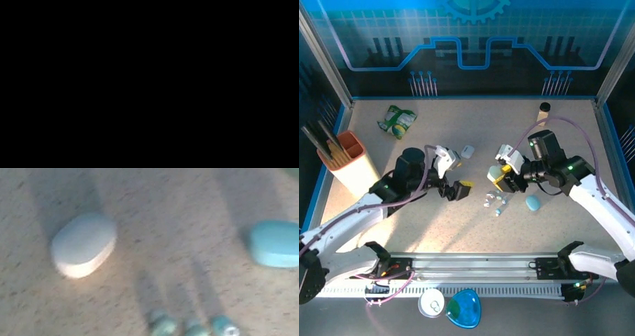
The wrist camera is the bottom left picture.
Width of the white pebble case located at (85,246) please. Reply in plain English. I'd put it at 61mm.
